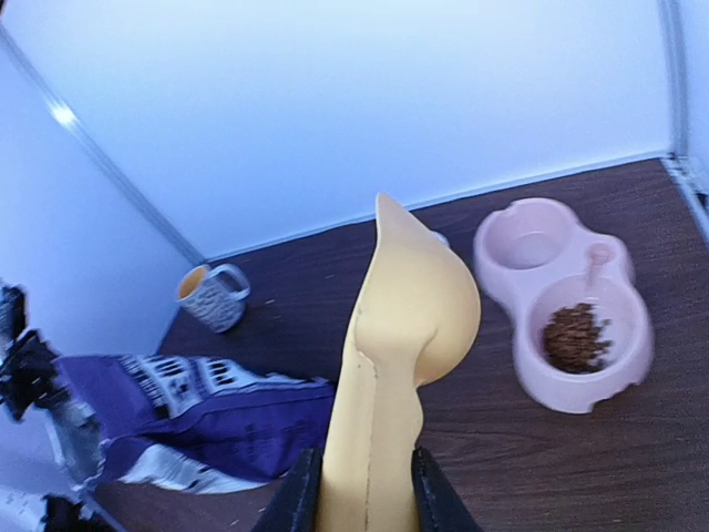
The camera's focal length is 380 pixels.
Okay, the spot at pixel (x=627, y=450) versus the spot at pixel (x=438, y=160): which one's closer to the camera? the spot at pixel (x=627, y=450)
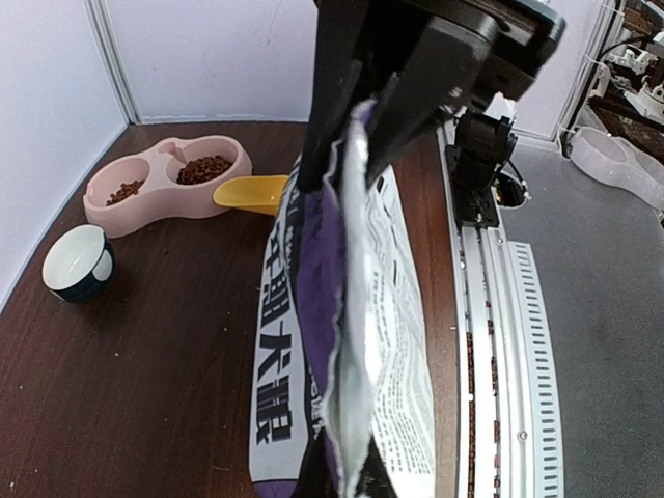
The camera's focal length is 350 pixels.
Okay, the spot at pixel (x=438, y=366) versus the spot at pixel (x=213, y=188): which one's closer to the camera? the spot at pixel (x=438, y=366)
